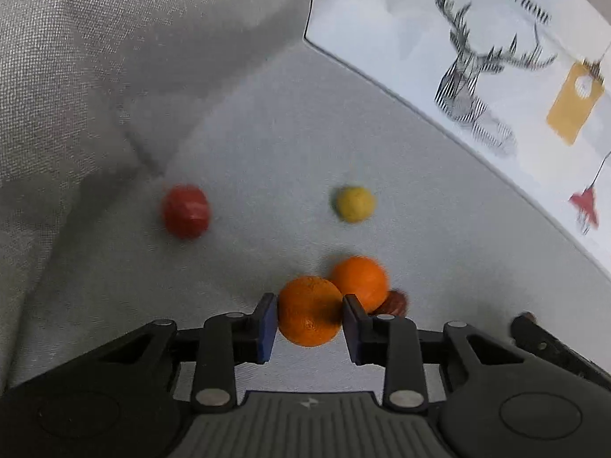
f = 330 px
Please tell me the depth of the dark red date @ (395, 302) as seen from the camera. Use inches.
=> 8.1 in
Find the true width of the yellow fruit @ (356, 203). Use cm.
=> 3.0 cm
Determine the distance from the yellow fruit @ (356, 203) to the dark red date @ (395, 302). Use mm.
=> 72 mm
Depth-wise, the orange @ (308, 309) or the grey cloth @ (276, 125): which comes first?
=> the orange
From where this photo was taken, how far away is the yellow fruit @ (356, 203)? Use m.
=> 0.225 m
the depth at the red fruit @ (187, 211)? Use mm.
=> 185 mm
